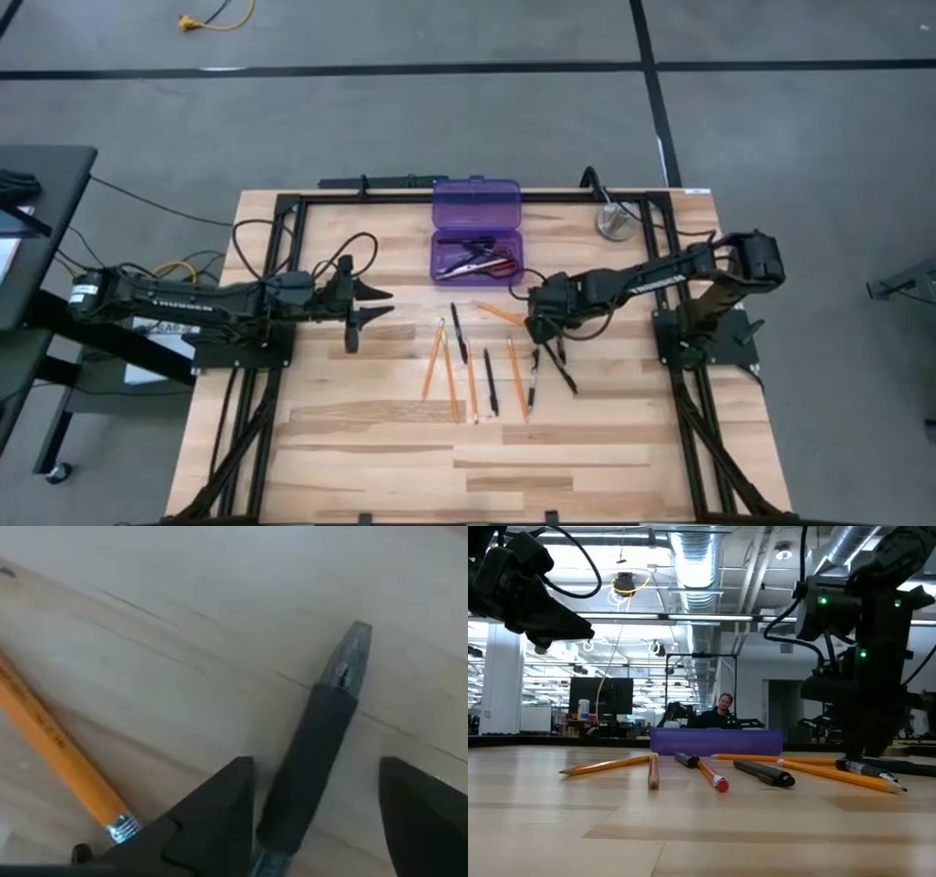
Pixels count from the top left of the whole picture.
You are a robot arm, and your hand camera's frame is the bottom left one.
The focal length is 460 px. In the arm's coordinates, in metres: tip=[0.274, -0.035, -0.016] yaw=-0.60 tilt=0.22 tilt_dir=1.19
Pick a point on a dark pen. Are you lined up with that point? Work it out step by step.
Dark pen: at (306, 756)
Spot straight below the gripper: (318, 772)
Gap right in the picture ≈ -0.003 m
Gap up in the picture ≈ 0.006 m
Picture right, in the arm's axes = (cos(yaw), sin(yaw)) = (cos(-0.60), sin(-0.60)) = (0.825, -0.565)
Picture up, in the arm's axes = (-sin(yaw), cos(yaw)) = (0.565, 0.825)
Move = gap right * picture right + gap up * picture up = -0.003 * (0.825, -0.565) + 0.006 * (0.565, 0.825) = (0.001, 0.007) m
Goal = tip + move = (0.274, -0.035) + (0.001, 0.007) = (0.275, -0.028) m
Distance to move = sqrt(0.001^2 + 0.007^2) = 0.007 m
Lined up (within 0.02 m)? 0.007 < 0.02, so yes
